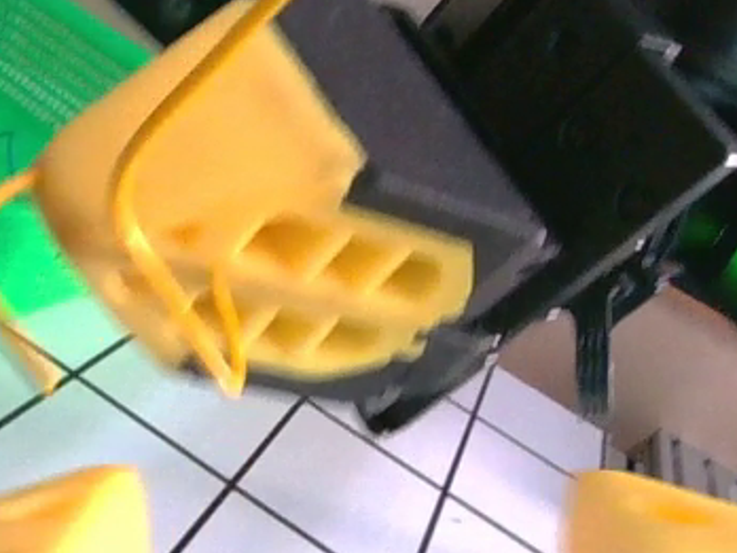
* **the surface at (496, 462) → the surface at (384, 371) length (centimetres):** 43.7
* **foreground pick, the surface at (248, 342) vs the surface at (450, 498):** surface at (248, 342)
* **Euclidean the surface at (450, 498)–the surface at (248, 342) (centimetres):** 40.1
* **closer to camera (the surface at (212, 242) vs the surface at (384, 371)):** surface at (212, 242)
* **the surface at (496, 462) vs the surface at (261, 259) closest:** surface at (261, 259)
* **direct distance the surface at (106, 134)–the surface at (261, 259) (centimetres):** 2.7
